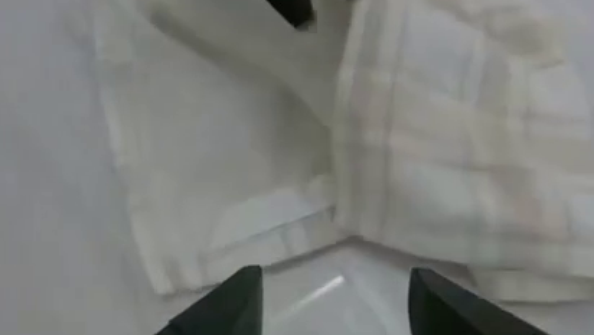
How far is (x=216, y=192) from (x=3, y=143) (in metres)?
0.12

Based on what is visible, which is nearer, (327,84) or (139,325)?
(139,325)

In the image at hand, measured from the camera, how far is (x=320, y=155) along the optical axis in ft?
0.80

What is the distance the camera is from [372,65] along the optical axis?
202mm

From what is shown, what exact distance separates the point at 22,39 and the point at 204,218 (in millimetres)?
163

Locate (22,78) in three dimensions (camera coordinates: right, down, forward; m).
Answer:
(-0.155, -0.050, 0.265)

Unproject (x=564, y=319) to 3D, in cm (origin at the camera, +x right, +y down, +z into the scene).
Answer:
(12.0, 6.8, 20.3)

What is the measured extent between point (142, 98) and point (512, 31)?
19.5 centimetres

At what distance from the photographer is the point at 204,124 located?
0.25 metres

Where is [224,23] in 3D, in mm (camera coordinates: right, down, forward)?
(-43, -85, 285)

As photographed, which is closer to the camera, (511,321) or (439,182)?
(511,321)

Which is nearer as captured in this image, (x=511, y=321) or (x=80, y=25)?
(x=511, y=321)

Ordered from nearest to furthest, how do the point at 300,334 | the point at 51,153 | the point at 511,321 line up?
the point at 511,321 < the point at 300,334 < the point at 51,153

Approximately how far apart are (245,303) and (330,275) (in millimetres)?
136

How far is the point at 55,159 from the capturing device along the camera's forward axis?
9.46 inches

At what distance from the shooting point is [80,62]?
271 millimetres

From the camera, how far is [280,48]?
275mm

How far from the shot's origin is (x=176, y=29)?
0.930 feet

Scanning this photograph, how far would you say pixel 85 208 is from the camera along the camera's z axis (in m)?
0.23

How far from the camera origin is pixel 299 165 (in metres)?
0.24

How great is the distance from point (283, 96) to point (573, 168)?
0.490ft

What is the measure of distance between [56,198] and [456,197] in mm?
190

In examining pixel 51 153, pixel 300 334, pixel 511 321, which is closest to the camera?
pixel 511 321
